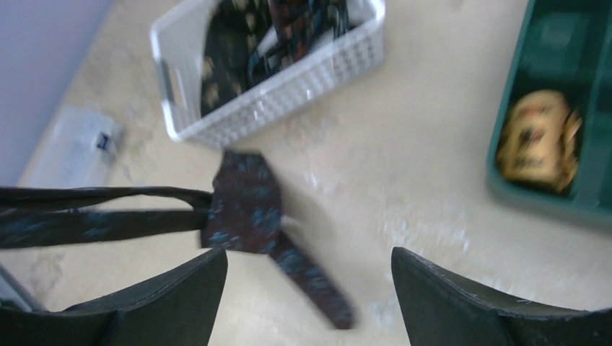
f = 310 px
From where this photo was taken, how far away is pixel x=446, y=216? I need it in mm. That's 332 millimeters.
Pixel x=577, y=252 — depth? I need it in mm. Pixel x=577, y=252 sits about 284 millimeters away.
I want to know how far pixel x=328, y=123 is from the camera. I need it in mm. Depth: 413 millimeters.
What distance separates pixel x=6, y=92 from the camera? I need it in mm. Somewhere near 597 millimeters.
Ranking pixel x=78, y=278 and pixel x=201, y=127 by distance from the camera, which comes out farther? Pixel x=78, y=278 lies farther out.
